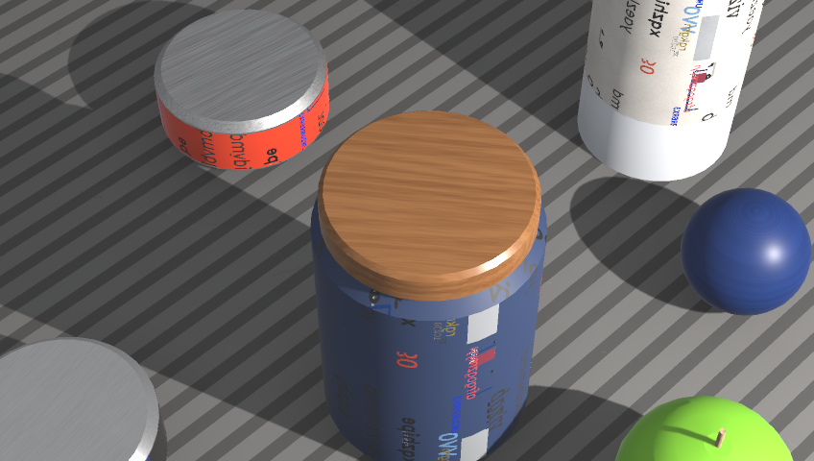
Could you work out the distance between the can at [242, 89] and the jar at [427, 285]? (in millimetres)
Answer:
Roughly 228 mm
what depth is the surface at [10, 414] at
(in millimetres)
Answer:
Roughly 579 mm
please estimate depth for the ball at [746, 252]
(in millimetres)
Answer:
Roughly 610 mm
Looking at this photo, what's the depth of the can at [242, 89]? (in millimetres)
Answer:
Roughly 691 mm
